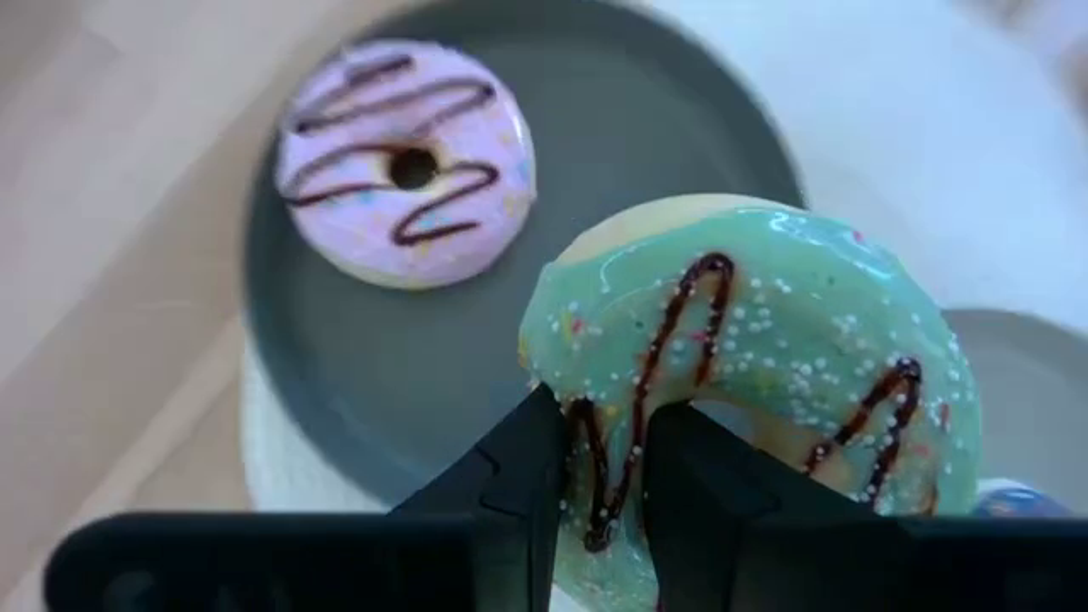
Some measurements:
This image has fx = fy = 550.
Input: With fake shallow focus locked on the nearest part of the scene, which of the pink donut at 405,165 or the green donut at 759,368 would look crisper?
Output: the green donut
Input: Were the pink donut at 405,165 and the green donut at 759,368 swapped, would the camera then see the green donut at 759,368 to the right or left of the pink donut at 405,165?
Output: left
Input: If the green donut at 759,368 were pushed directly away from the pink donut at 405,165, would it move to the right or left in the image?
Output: right
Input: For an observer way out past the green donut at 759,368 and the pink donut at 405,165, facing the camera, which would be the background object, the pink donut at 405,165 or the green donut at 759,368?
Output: the green donut
